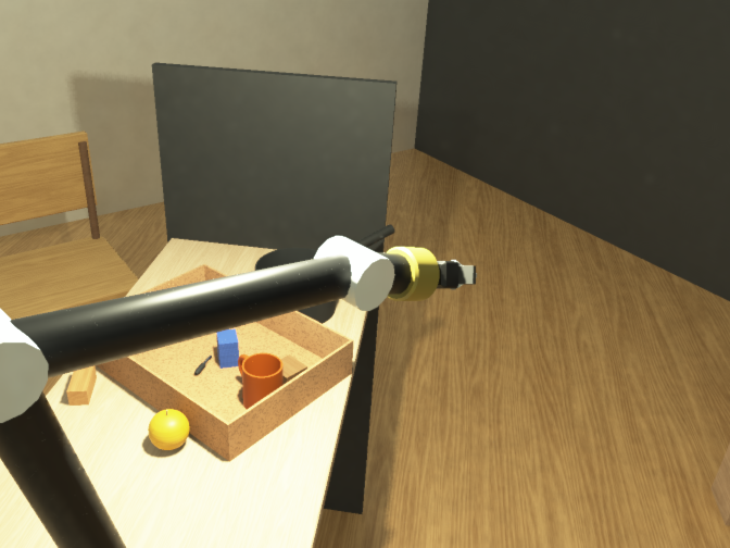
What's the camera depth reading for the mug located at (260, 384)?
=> 1.16 m from the camera.
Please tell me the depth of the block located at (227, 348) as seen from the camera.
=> Somewhere near 1.28 m.
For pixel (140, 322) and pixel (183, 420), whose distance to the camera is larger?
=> The farther one is pixel (183, 420).
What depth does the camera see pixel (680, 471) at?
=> It's about 2.36 m away.
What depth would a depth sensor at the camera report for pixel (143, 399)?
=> I'd say 1.21 m.
